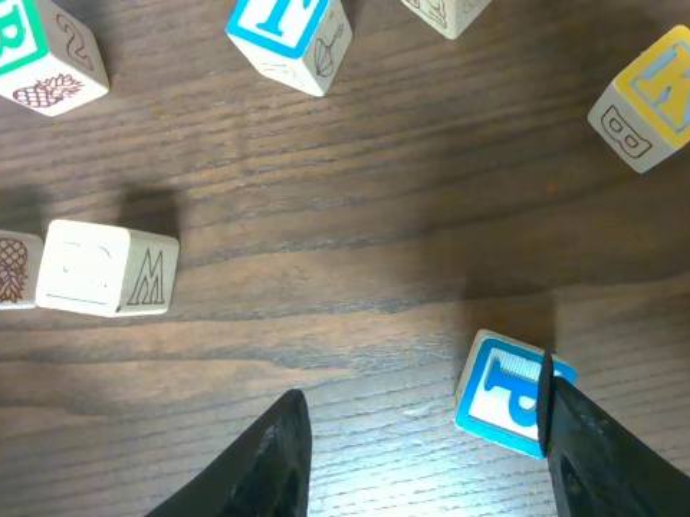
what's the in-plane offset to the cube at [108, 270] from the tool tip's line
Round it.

Left: 10 cm, then up: 0 cm

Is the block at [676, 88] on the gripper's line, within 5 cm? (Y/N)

N

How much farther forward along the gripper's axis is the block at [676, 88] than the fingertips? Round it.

8 cm

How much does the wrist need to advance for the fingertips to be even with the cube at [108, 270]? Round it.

7 cm

